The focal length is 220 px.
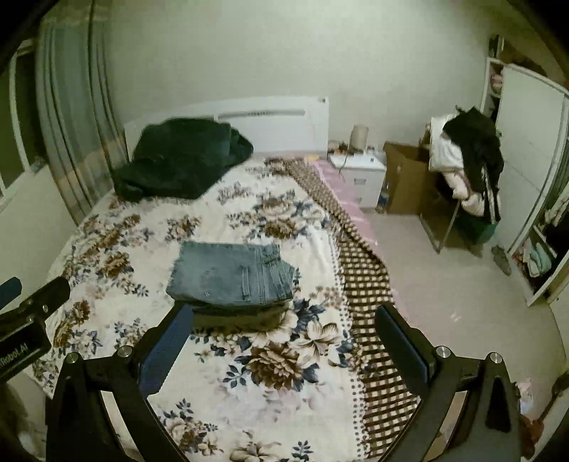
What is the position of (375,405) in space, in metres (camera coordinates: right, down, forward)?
(0.284, 0.503, 0.495)

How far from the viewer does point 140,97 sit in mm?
1413

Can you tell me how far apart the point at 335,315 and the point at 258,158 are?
1453 mm

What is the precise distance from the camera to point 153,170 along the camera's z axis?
4.047 ft

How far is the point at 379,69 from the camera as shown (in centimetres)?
136.8

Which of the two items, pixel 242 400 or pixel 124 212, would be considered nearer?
pixel 242 400

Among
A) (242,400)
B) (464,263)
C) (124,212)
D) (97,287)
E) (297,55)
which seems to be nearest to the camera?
(242,400)

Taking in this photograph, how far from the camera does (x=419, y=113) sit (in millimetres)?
1621

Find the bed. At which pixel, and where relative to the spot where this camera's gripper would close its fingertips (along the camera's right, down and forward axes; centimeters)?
(249, 355), offset (-10.6, 32.0, 49.1)

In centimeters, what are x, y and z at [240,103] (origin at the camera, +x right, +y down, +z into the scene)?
(-36.4, -119.0, 158.2)

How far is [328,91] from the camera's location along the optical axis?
1.568 meters

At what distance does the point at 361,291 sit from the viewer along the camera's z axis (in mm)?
784

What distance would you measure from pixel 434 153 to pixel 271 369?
1.891 m

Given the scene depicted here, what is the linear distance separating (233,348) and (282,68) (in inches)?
77.44

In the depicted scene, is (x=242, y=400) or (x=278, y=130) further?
(x=278, y=130)

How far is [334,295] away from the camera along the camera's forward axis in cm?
77.9

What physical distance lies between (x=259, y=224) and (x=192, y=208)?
1.435 feet

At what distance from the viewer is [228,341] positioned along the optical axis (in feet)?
2.149
